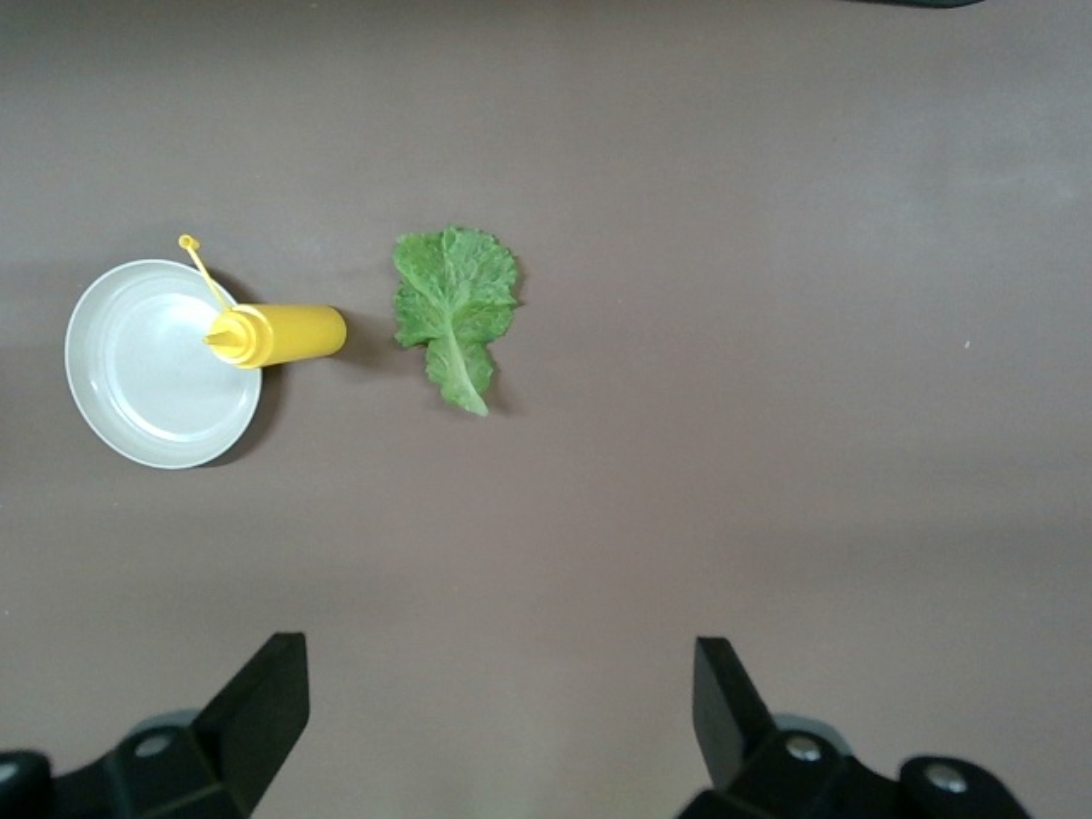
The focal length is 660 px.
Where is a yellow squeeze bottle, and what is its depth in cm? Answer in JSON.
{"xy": [251, 336], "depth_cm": 47.5}
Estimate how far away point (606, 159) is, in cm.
57.2
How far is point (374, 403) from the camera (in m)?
0.63
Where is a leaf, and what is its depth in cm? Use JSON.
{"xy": [453, 299], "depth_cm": 58.4}
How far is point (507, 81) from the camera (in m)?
0.57
